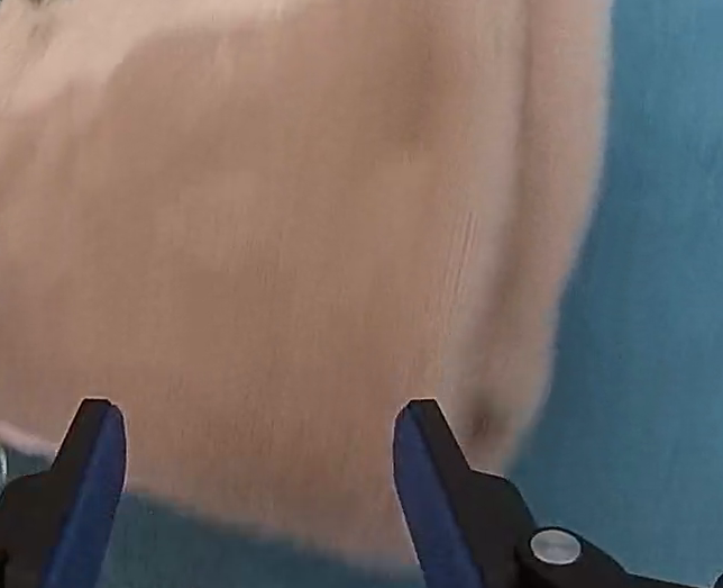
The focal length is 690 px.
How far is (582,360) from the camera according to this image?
222 mm

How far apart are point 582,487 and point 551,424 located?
0.93 inches

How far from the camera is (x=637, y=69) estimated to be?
0.828 feet

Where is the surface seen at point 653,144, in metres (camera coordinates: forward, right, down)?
(0.238, 0.112, -0.053)

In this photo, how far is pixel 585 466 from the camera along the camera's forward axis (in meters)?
0.208

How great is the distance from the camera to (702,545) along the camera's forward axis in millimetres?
181

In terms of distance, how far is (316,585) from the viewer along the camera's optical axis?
0.747ft

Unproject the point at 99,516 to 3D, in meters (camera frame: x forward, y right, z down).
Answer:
(0.092, -0.037, 0.033)

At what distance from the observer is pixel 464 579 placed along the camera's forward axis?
81 millimetres

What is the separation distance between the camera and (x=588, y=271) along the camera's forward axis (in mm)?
232

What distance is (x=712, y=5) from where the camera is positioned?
246 millimetres

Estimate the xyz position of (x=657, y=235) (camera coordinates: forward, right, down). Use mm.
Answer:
(226, 105, -19)

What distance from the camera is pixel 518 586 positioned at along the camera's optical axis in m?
0.078

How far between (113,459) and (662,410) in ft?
0.557
